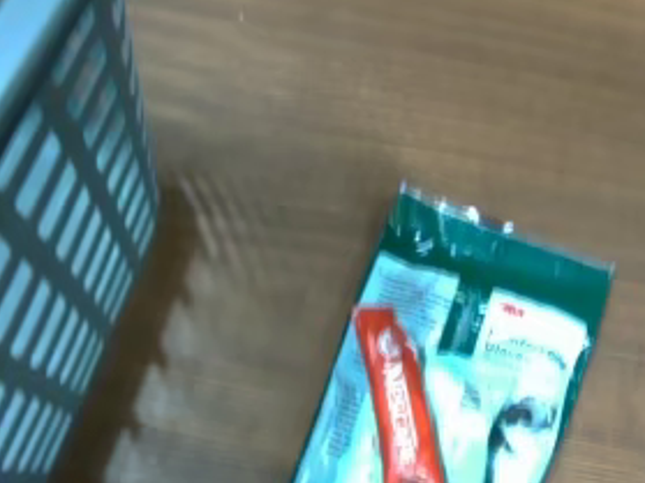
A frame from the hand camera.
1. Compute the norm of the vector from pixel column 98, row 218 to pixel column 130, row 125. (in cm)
About 4.0cm.
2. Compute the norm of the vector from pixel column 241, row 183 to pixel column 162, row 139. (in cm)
About 5.8cm.
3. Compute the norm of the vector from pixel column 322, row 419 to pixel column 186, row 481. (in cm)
About 7.7cm.
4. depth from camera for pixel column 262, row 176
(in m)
About 0.471m.
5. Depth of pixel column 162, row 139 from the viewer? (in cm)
About 48.1cm.
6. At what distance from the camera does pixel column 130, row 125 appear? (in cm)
About 32.0cm.
